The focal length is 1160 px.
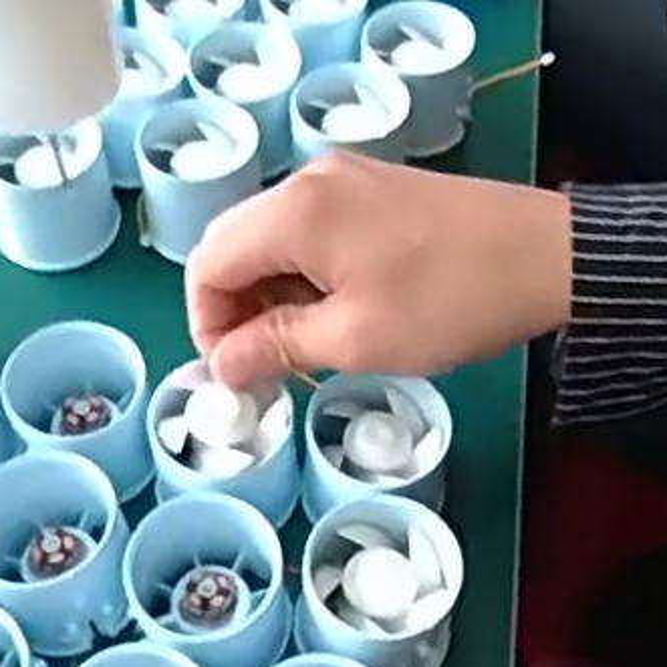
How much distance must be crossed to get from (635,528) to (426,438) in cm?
44.9

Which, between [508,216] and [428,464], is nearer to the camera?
[508,216]

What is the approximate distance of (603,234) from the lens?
1.182 feet

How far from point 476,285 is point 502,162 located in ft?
0.77

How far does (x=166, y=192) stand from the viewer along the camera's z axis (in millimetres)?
490

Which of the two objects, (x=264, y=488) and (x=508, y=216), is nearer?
(x=508, y=216)

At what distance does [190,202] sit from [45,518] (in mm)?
148

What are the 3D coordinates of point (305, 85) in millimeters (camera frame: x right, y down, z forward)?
(-13, -113, 526)

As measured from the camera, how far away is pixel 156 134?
0.51 metres

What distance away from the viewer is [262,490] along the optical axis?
437mm

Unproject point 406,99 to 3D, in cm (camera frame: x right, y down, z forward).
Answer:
(3.2, -10.4, 51.6)

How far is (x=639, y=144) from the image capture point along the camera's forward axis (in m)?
0.78

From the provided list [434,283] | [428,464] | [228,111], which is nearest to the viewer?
[434,283]

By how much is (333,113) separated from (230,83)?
0.05m

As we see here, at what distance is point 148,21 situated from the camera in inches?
21.24

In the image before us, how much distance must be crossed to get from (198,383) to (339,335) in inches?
2.60

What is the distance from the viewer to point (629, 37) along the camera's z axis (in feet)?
2.51

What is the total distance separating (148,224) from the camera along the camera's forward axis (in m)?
0.52

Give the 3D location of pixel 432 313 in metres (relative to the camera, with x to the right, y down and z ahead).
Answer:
(0.031, -0.006, 0.369)

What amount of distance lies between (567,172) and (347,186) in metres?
0.44

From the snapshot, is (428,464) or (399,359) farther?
(428,464)

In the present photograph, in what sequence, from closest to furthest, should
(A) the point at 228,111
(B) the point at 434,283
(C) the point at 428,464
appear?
(B) the point at 434,283, (C) the point at 428,464, (A) the point at 228,111

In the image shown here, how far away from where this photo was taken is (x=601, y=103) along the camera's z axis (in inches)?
30.20
